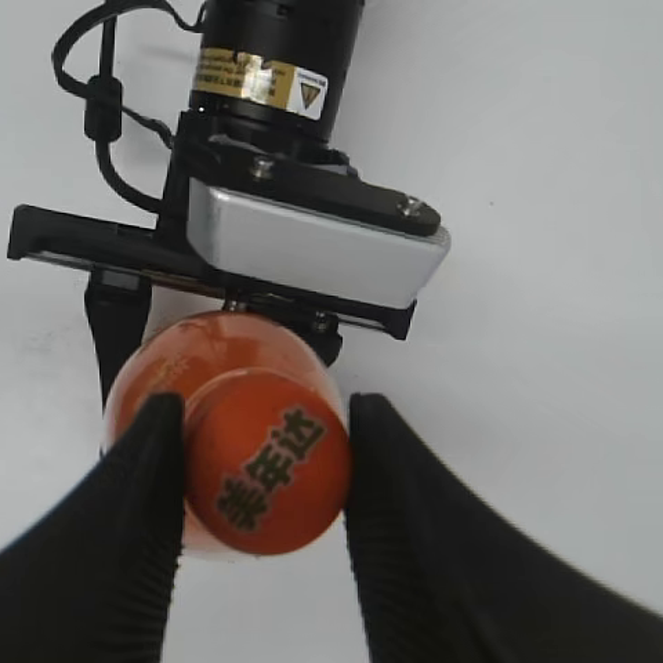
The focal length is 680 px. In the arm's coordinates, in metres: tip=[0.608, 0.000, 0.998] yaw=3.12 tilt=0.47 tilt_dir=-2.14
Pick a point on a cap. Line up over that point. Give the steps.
Cap: pixel (271, 464)
Where the gripper would land: (268, 450)
Offset right in the image ≈ -0.003 m
Offset up in the image ≈ 0.001 m
Image right, in the arm's axes = (cos(yaw), sin(yaw)) = (cos(3.12), sin(3.12)) = (-1.000, 0.022)
Image up, in the arm's axes = (-sin(yaw), cos(yaw)) = (-0.022, -1.000)
Move = offset right × image right + offset up × image up = -0.003 × (-1.000, 0.022) + 0.001 × (-0.022, -1.000) = (0.003, -0.001) m
Target = tip + move = (0.608, 0.000) + (0.003, -0.001) = (0.611, -0.001) m
Distance to move = √(0.003² + (-0.001)²) = 0.003 m
Already lined up (within 0.02 m)? 0.003 < 0.02, so yes
